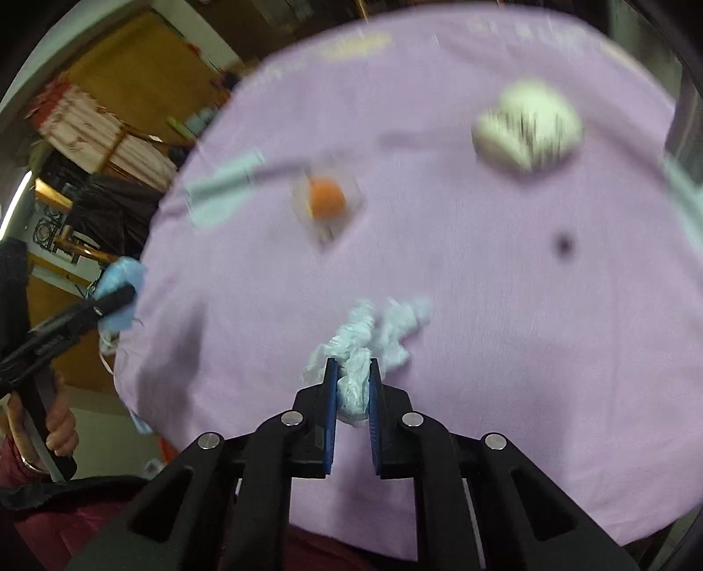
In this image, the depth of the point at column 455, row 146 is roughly 19.3 centimeters.
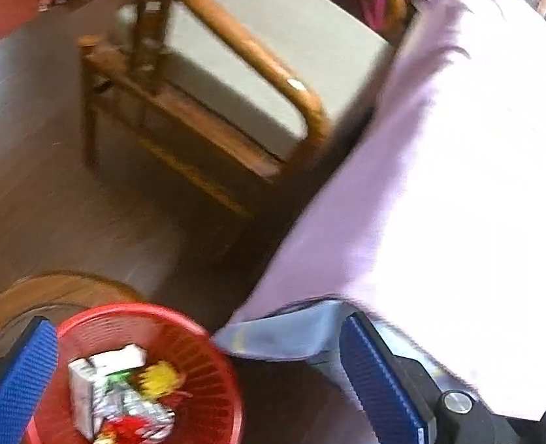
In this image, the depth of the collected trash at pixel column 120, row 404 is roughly 40.7 centimeters.
